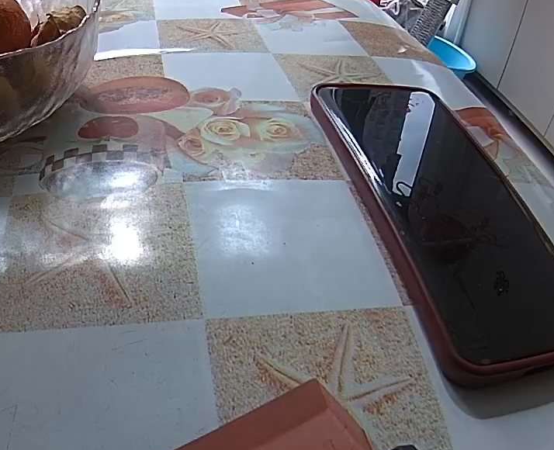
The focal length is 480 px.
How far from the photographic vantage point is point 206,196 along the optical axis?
175 millimetres

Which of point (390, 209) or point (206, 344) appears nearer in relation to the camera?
point (206, 344)

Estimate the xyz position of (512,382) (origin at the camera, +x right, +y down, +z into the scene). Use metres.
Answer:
(0.080, 0.047, 0.138)

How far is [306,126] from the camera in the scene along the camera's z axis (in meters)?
0.224

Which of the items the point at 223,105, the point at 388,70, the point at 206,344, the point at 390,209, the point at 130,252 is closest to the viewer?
the point at 206,344

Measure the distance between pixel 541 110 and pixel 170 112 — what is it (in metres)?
1.581

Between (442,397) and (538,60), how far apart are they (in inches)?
64.53

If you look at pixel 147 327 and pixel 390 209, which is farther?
pixel 390 209

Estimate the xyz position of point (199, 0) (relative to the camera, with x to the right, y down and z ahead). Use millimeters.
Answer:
(-51, -179, 344)

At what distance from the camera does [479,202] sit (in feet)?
0.607

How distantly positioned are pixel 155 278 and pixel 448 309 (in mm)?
93

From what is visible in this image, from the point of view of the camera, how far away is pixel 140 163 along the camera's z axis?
7.29 inches

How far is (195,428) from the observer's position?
0.111m

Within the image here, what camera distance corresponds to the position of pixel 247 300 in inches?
5.65

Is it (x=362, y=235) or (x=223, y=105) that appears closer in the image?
(x=362, y=235)

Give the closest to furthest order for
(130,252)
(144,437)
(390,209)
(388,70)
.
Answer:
(144,437), (130,252), (390,209), (388,70)

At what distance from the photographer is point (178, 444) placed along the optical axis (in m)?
0.107

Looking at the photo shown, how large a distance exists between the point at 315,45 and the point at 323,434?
0.833ft

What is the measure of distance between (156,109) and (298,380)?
0.147m

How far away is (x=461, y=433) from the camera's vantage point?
123 millimetres

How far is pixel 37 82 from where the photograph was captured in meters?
0.169

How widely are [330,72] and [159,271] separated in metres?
0.181

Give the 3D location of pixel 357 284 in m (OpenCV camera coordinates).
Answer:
(0.027, 0.019, 0.156)
